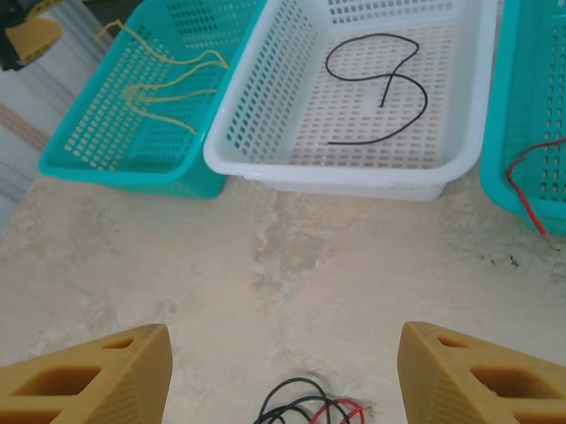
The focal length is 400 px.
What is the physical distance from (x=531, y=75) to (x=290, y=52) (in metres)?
0.284

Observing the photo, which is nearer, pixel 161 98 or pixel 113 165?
pixel 113 165

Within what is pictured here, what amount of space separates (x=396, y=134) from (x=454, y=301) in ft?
0.644

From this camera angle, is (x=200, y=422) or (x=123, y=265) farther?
(x=123, y=265)

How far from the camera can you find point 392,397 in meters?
0.343

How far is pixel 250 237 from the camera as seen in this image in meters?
0.474

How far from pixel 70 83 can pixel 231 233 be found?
57.0 centimetres

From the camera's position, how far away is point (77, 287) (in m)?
0.540

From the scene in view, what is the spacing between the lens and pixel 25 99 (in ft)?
2.415

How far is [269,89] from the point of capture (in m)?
0.492

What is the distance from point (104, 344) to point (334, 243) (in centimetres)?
36.1

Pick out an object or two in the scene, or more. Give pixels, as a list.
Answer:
- black cable (378, 73)
- red cable (522, 195)

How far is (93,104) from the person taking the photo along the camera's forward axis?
0.580 meters

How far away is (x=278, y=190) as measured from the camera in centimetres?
48.9

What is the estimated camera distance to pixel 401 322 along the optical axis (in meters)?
0.368

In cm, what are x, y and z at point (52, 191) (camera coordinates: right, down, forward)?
(-38.8, -3.4, 66.8)

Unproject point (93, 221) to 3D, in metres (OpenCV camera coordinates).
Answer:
(-0.282, 0.013, 0.594)

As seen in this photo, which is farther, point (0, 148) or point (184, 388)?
point (0, 148)
